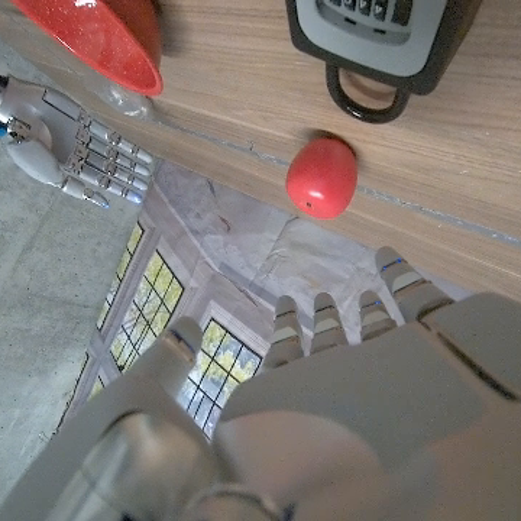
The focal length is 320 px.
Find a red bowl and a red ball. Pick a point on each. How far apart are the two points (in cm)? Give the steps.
Red bowl: at (106, 31), depth ≈ 32.2 cm
Red ball: at (322, 171), depth ≈ 33.1 cm
Gap in the image plane ≈ 25.1 cm
Depth gap = 33.1 - 32.2 = 0.9 cm
Distance = √(gap in the image plane² + depth gap²) = √(25.1² + 0.9²) = 25.1 cm
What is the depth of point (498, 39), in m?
0.166
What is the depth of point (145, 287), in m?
0.901
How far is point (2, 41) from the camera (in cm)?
70.6
